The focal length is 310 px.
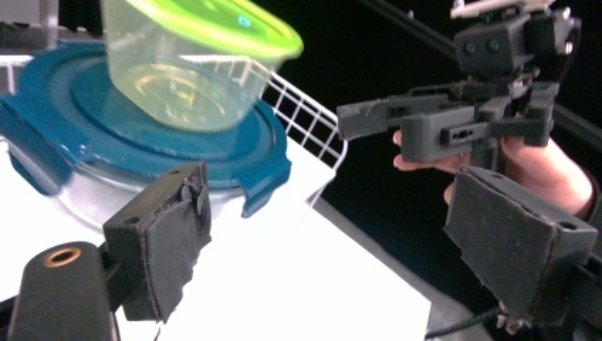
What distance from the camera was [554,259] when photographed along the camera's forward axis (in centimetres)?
6.5

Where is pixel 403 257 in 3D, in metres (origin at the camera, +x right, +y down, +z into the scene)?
(0.441, 0.374, 1.320)

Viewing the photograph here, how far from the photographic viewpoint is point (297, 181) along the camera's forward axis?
0.31m

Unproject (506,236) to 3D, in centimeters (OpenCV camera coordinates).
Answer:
(5.1, 1.6, 7.6)

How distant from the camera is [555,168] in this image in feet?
0.67

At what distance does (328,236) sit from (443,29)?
82.8 centimetres

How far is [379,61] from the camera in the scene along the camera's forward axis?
1.09 metres

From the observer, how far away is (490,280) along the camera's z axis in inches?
3.25

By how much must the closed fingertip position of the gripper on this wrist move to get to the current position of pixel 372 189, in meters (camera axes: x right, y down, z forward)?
(0.285, 0.076, 1.161)

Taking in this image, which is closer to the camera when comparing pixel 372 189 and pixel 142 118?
pixel 142 118

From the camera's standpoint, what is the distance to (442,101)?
0.721 feet

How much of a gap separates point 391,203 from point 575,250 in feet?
4.06

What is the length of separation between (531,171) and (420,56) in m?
0.94

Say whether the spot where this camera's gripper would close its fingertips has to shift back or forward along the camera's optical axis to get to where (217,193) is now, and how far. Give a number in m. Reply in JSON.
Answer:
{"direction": "forward", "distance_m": 0.046}

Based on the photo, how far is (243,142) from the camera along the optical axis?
193mm

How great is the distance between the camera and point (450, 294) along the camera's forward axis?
129.6cm

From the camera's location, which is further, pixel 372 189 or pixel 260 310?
pixel 372 189

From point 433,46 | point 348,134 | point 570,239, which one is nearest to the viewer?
point 570,239

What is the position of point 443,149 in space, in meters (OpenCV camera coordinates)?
(0.080, -0.012, 0.172)

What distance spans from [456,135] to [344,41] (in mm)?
1060

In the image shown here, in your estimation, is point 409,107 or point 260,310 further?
point 260,310

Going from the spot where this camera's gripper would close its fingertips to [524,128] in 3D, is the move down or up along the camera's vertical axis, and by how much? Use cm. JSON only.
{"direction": "up", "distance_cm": 2.6}

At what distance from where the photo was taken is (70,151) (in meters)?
0.13

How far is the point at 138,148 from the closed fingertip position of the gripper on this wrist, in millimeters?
95

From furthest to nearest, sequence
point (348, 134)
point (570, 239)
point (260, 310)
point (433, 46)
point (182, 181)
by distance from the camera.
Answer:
point (433, 46) > point (260, 310) > point (348, 134) > point (182, 181) > point (570, 239)

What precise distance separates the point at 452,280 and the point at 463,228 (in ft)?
4.54

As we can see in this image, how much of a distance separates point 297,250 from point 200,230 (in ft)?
1.43
